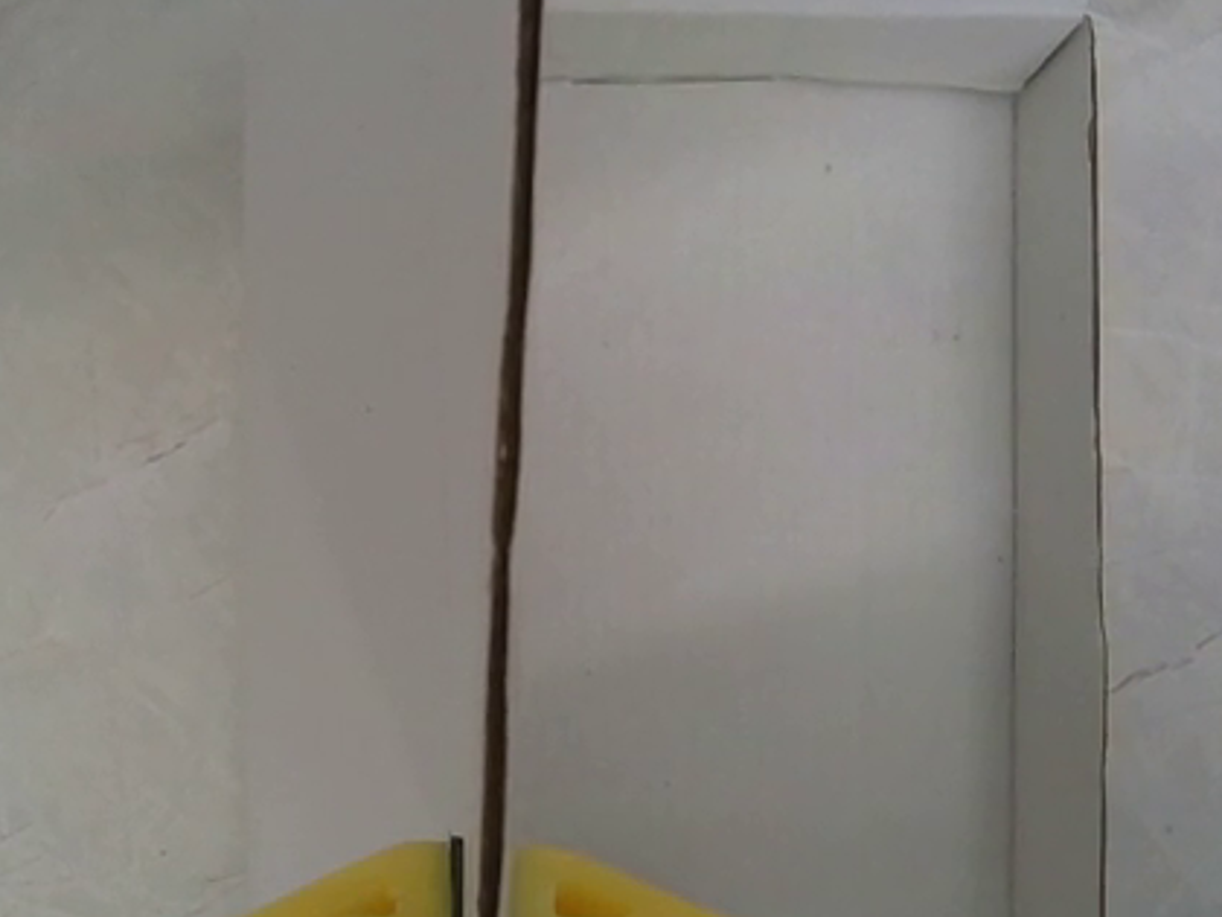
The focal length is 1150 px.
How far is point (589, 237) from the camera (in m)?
0.217
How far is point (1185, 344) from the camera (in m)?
0.214
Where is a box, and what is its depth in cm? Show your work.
Pixel: (766, 650)
Edges: (242, 465), (1094, 475)
Size in the image = √((1094 - 242)² + (475 - 465)²) = 852 px
True size ≈ 16.3 cm
Depth = focal length · true size / size in the image = 1150 · 16.3 / 852 = 22.0 cm
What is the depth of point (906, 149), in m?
0.214
